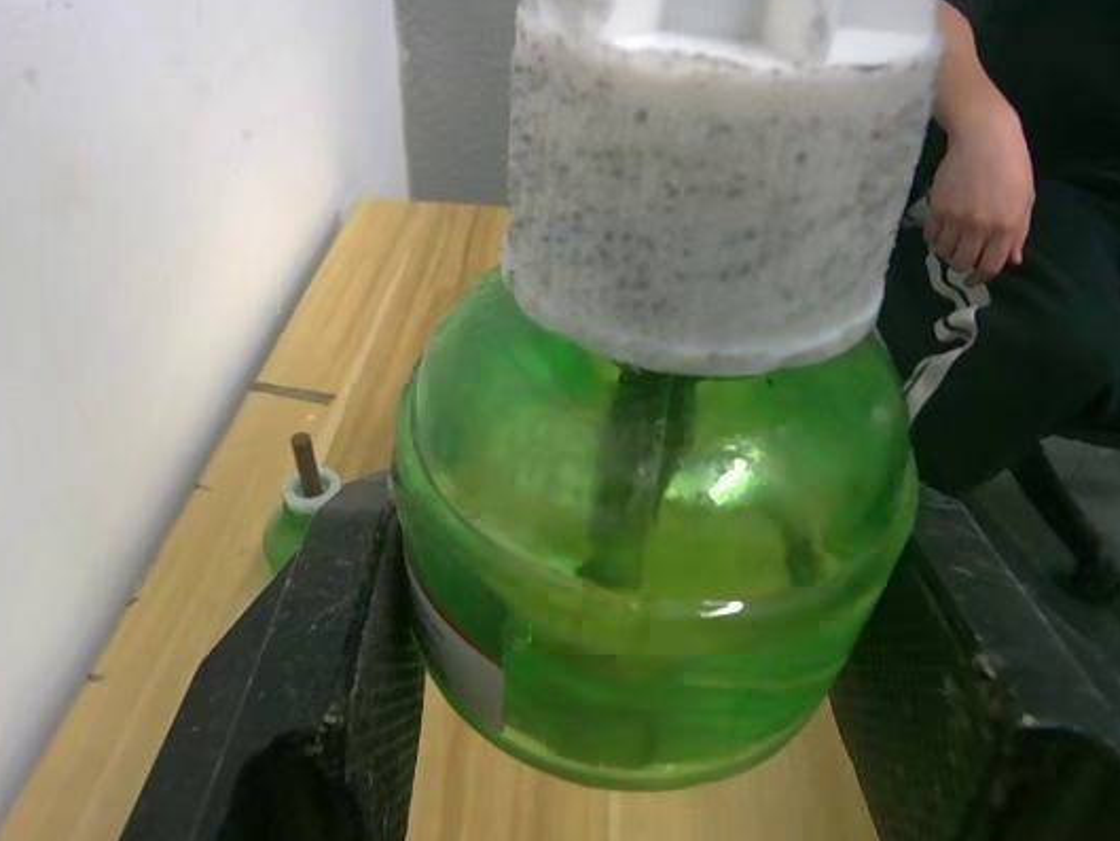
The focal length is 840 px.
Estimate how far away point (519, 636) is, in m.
0.062
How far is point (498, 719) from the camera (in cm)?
7.0
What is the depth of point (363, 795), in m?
0.062
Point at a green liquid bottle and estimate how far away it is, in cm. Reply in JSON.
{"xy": [729, 596], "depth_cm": 5.9}
